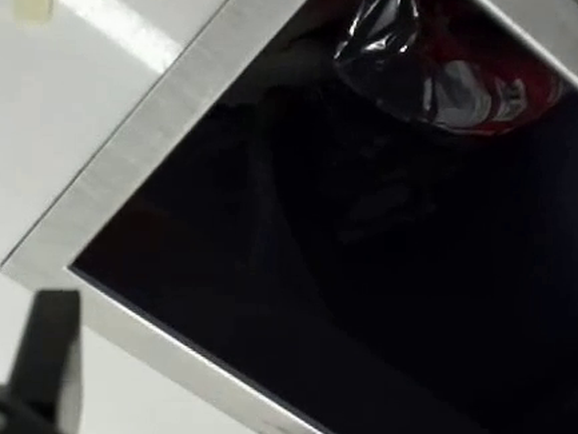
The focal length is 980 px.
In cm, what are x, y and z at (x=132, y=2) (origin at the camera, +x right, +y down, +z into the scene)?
(-4.6, -6.2, 28.0)

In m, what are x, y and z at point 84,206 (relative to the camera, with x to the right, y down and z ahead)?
(-0.067, -0.004, 0.313)

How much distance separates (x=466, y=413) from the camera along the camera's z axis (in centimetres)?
47.0

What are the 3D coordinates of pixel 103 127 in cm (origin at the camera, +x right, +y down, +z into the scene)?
(-5.8, -2.8, 30.0)

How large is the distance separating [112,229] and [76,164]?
0.04 metres

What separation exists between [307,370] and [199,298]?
5.8cm

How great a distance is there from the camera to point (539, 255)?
1.595ft

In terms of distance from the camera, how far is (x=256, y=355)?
37.2 cm

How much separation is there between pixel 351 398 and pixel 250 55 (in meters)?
0.17

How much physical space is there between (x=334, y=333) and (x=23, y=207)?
16.4 centimetres

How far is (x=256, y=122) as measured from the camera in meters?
0.37

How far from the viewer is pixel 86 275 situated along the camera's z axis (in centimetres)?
32.9

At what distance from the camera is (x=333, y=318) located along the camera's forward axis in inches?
17.03

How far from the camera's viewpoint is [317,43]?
344 mm

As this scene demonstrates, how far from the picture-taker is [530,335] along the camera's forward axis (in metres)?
0.50

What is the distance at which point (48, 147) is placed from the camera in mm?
303
